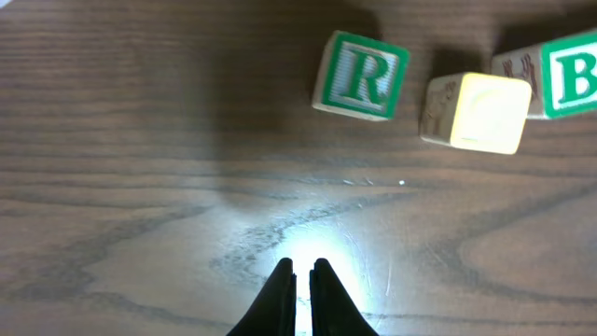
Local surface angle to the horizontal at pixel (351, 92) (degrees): 1
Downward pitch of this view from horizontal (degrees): 79
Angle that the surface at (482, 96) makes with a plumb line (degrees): 89
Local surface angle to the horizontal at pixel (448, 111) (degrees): 88
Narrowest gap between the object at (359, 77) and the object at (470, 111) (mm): 22
